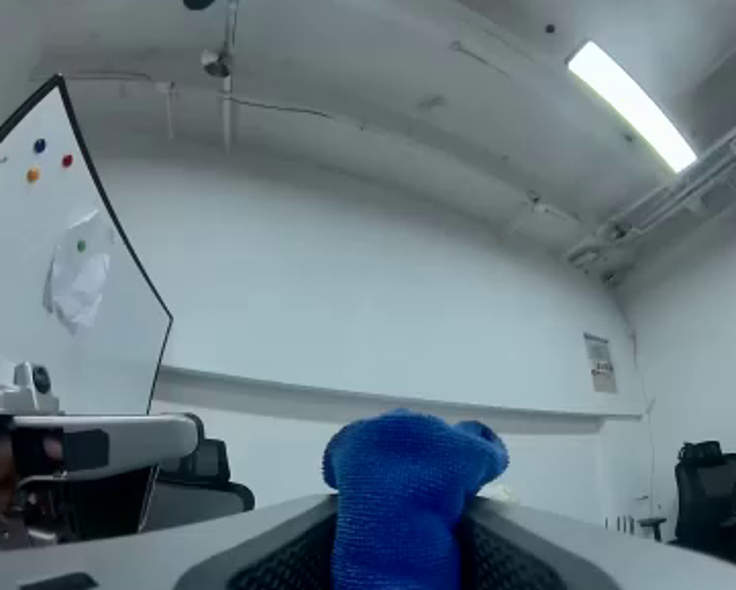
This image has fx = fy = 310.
Is the point at (463,178) nearer the camera than the point at (182,199), or is it the reverse?
The closer one is the point at (182,199).
which of the point at (294,352) and the point at (677,388) does the camera see from farther away
The point at (677,388) is further.
What is the distance between the camera and the point at (645,101)?
Its depth is about 1.20 m.
If I'm looking through this camera, how far away is the point at (243,431)?
Depth: 1.41 m.
Depth reading at the point at (406,299)?
Approximately 1.92 m.
If I drew a straight line from the point at (463,178) to the point at (182,199), how long would it be?
Approximately 1.95 m.
